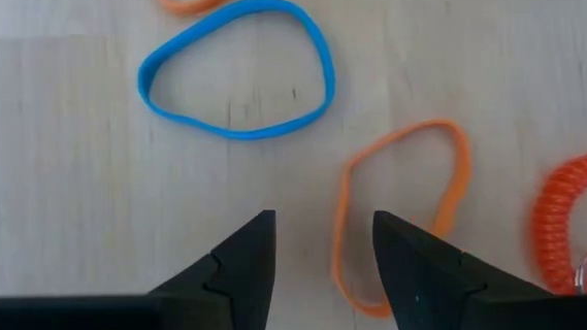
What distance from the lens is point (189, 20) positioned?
0.396ft

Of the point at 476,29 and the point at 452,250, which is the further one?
the point at 476,29

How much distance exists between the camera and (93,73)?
4.71 inches

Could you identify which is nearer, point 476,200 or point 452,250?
point 452,250

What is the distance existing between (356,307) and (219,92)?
0.295 ft

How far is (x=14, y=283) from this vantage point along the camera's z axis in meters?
0.116

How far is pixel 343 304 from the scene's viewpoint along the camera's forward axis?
0.382ft

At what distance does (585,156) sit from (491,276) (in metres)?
0.090

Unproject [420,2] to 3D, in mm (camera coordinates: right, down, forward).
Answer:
(46, -59, 121)

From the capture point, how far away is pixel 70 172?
11.8cm

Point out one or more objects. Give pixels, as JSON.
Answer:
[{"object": "blue band", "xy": [236, 72]}, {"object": "orange band", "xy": [397, 211]}]

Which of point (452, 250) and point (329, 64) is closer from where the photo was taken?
point (452, 250)

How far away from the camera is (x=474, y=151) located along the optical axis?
0.119 m

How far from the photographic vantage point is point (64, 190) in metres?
0.118

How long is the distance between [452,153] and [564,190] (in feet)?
0.133

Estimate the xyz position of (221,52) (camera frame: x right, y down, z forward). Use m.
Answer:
(-0.026, -0.040, 0.120)

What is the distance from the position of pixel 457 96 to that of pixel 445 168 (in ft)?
0.087

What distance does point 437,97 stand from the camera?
12.0 cm
